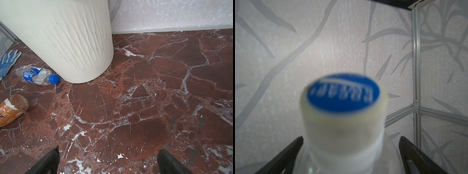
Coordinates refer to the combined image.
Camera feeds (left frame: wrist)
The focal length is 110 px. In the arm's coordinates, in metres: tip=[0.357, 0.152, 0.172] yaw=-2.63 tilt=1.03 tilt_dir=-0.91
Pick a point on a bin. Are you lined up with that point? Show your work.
Bin: pixel (66, 39)
Where the gripper would land if lowered straight down: (124, 158)
Offset right in the image ~ -0.083 m
Offset up in the image ~ 0.195 m
Image right, in the arm's axes = (cos(yaw), sin(yaw)) = (cos(-2.63), sin(-2.63)) = (-0.872, -0.490)
Image up, in the arm's axes = (-sin(yaw), cos(yaw)) = (0.490, -0.872)
Move = offset right * image right + offset up * image up = -0.083 * (-0.872, -0.490) + 0.195 * (0.490, -0.872) = (0.168, -0.129) m
Target = tip + move = (0.357, 0.152) + (0.168, -0.129) = (0.525, 0.023) m
Distance to move = sqrt(0.168**2 + (-0.129)**2) = 0.212 m
Lined up (within 0.02 m)? 0.212 >= 0.02, so no
